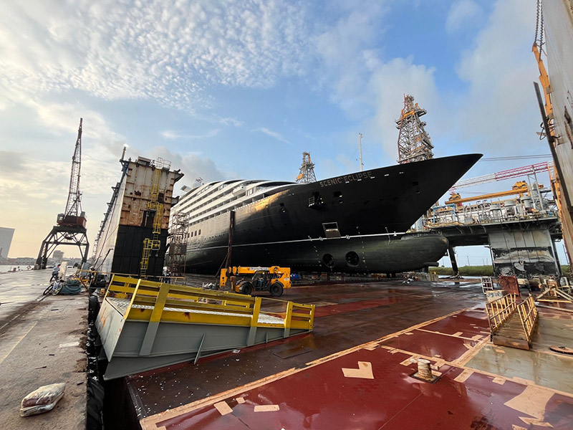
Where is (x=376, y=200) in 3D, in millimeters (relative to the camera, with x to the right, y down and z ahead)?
(5232, -855, 13508)

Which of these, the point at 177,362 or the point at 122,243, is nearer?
the point at 177,362

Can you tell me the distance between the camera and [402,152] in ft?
128

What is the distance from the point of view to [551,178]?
23.0m

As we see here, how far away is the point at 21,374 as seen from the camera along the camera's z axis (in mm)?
2811

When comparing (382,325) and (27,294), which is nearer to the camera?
(382,325)

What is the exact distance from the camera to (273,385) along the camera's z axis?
3389 millimetres

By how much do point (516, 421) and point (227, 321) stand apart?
4176 millimetres

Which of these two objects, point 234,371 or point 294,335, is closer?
point 234,371

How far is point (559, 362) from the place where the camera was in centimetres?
418

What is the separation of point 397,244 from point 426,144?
29.9 meters

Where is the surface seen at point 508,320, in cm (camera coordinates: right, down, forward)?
(609, 290, 638)

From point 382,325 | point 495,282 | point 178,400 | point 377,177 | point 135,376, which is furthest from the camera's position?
point 495,282

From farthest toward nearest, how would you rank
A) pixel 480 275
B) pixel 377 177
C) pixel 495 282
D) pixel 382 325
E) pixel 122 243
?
1. pixel 480 275
2. pixel 495 282
3. pixel 122 243
4. pixel 377 177
5. pixel 382 325

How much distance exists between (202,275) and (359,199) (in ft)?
77.9

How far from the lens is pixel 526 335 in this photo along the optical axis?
512 cm

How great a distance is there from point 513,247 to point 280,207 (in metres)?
26.2

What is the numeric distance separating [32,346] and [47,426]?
2680mm

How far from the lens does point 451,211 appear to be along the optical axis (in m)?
35.6

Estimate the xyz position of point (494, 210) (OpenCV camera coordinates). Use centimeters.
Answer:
(2230, -50, 2488)

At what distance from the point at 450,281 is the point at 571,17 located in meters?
31.3

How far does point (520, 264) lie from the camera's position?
23.9 meters

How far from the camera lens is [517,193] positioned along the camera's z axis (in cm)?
3728
